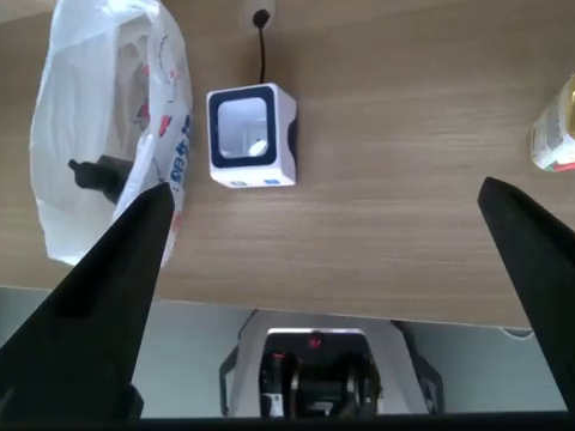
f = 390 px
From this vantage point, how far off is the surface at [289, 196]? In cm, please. 48.6 cm
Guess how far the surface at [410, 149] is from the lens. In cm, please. 44.0 cm
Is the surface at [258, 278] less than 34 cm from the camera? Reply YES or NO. NO
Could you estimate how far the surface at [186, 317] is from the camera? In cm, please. 132.9 cm
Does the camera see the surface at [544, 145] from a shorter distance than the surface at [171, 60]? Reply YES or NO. YES
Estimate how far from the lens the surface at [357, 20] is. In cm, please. 47.9 cm
